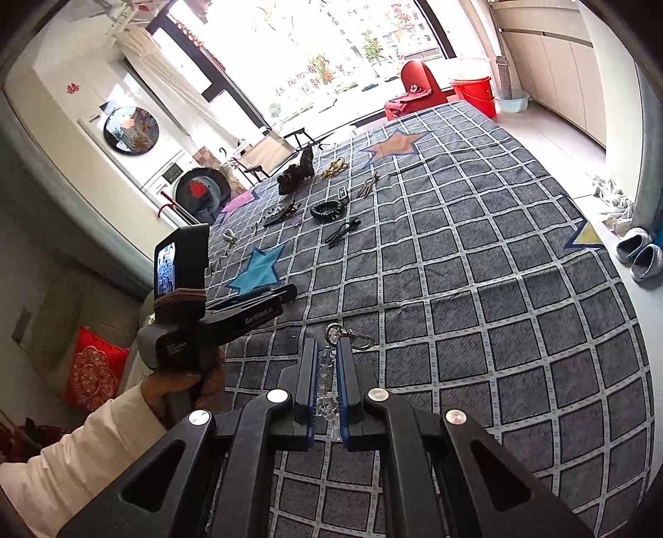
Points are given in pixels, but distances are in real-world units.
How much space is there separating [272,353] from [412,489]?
242mm

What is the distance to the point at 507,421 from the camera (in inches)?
4.56

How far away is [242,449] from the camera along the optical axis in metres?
0.053

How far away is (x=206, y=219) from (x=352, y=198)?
1.769 metres

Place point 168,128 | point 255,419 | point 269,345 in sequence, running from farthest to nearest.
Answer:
point 168,128, point 269,345, point 255,419

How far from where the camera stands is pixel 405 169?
34.2 centimetres

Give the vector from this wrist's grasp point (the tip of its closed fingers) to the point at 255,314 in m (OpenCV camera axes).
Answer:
(-0.059, -0.010, 0.080)

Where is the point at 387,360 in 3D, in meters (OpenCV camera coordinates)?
(0.051, 0.063, 0.196)

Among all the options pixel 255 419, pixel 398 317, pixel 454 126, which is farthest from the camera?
pixel 454 126

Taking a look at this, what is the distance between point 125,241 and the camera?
91.5 cm

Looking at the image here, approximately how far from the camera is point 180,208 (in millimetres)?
1258

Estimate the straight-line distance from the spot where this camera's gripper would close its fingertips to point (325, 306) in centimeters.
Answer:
14.0

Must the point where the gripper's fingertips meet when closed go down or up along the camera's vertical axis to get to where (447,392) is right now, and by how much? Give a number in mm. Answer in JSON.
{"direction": "down", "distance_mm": 41}

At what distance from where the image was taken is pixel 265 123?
193.2 cm

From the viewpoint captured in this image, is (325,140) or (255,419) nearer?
(255,419)

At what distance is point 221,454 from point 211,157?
95.22 inches

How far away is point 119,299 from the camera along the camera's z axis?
3.355 ft

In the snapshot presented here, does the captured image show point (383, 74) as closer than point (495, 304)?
No

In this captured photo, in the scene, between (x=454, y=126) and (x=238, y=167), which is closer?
(x=454, y=126)

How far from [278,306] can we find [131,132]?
6.700 ft

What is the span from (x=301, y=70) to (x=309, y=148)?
1.822 m

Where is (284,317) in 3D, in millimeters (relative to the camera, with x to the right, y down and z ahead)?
(-47, 40, 292)

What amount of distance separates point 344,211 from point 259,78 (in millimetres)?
2155

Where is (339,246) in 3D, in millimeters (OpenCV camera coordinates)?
(18, -46, 318)

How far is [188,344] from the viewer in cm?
16.9

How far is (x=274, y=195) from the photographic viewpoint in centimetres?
56.9

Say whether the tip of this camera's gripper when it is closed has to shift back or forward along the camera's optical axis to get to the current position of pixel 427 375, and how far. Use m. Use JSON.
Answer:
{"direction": "forward", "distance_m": 0.041}
